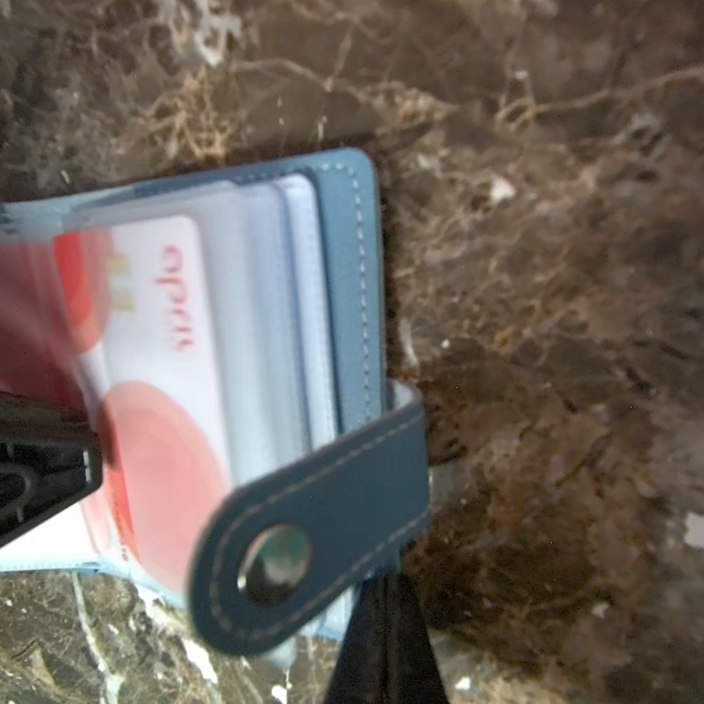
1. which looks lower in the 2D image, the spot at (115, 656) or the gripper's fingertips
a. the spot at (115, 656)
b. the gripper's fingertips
a. the spot at (115, 656)
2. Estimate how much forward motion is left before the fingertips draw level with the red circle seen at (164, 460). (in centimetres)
1.6 cm
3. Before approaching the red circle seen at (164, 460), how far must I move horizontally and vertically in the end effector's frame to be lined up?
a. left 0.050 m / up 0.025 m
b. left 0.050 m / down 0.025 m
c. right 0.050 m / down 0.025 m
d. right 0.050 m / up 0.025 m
a. left 0.050 m / up 0.025 m
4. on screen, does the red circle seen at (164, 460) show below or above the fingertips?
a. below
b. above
b. above
